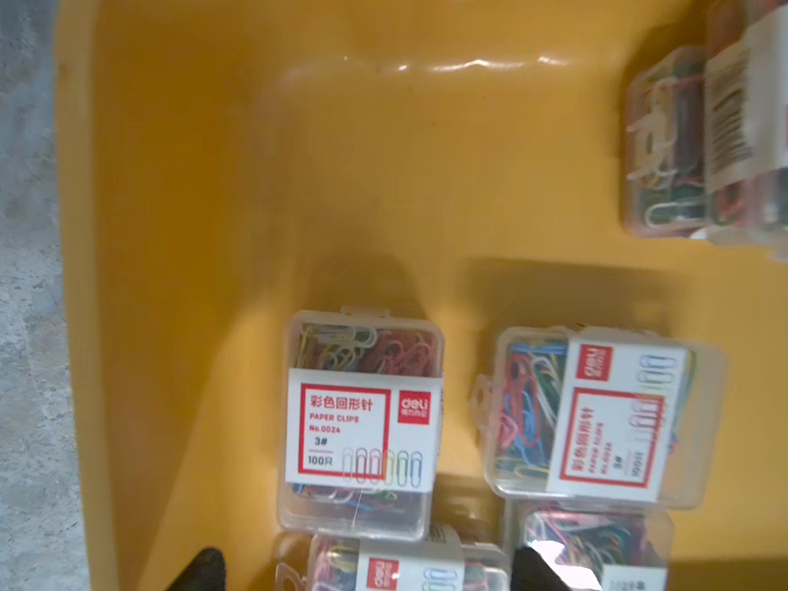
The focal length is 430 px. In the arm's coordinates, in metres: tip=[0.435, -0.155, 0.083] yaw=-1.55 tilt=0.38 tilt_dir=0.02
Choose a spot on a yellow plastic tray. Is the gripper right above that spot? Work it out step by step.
Yellow plastic tray: at (337, 115)
Spot straight below the gripper: (366, 468)
Gap right in the image: about -0.010 m
Gap up in the image: about 0.112 m
Image right, in the arm's axes = (cos(yaw), sin(yaw)) = (cos(-1.55), sin(-1.55)) = (0.021, -1.000)
Image up, in the arm's axes = (-sin(yaw), cos(yaw)) = (1.000, 0.021)
Move = gap right * image right + gap up * image up = -0.010 * (0.021, -1.000) + 0.112 * (1.000, 0.021) = (0.112, 0.012) m
Target = tip + move = (0.435, -0.155) + (0.112, 0.012) = (0.547, -0.143) m
Distance to move = sqrt(0.112^2 + 0.012^2) = 0.113 m
Lined up (within 0.02 m)? 0.113 >= 0.02, so no
